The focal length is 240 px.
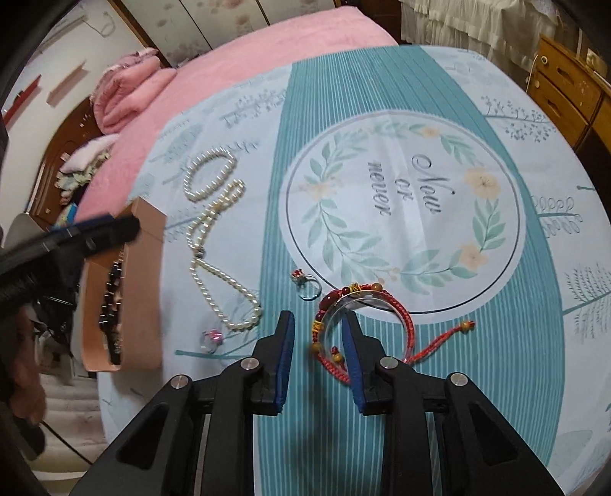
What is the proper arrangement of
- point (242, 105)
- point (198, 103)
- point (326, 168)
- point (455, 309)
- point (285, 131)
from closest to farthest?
point (455, 309), point (326, 168), point (285, 131), point (242, 105), point (198, 103)

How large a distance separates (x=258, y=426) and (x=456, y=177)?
0.786 feet

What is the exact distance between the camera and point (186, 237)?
0.21 m

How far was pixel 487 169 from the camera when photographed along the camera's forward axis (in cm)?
14.8

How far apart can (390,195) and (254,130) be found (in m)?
0.18

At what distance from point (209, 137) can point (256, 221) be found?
0.621 ft

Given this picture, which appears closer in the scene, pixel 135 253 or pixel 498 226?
pixel 498 226

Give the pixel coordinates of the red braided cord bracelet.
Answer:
[363, 305]

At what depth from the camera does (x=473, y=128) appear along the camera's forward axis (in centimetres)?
16.5

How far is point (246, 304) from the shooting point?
166 mm

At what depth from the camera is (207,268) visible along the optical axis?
7.25 inches

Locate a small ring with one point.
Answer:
[307,286]

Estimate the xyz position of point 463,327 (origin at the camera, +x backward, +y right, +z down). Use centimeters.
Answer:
(-11.8, 8.9, 3.9)

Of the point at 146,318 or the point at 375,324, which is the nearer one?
the point at 375,324

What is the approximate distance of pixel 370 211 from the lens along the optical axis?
164mm

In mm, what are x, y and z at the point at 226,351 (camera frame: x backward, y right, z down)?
(-157, -67, 66)

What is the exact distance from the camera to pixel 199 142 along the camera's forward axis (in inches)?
10.70

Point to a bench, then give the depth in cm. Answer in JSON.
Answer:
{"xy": [477, 343], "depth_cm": 11.4}

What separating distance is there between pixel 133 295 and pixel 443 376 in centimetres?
24.8

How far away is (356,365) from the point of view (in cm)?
8.2
